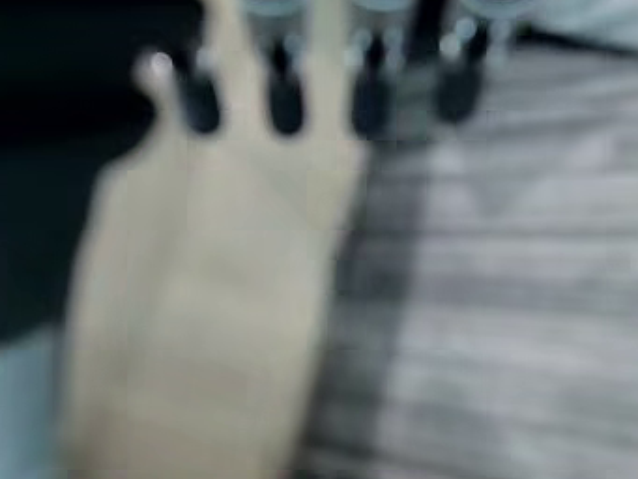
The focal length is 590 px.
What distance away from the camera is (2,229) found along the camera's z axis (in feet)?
0.238

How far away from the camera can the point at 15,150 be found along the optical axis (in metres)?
0.065

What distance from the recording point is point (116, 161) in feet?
0.245

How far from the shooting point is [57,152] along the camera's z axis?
0.068 metres

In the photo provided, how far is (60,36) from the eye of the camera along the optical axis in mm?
61

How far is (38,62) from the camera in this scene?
6.1cm

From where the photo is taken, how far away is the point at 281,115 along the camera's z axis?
0.514ft

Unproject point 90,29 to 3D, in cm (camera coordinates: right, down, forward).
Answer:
(-2.4, -2.2, 6.2)

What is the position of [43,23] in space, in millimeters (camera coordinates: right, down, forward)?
(-27, -21, 59)

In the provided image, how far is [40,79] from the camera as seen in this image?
0.207 ft

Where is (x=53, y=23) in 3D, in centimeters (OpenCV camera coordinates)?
(-2.6, -2.1, 5.9)

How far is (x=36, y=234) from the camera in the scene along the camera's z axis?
0.075m
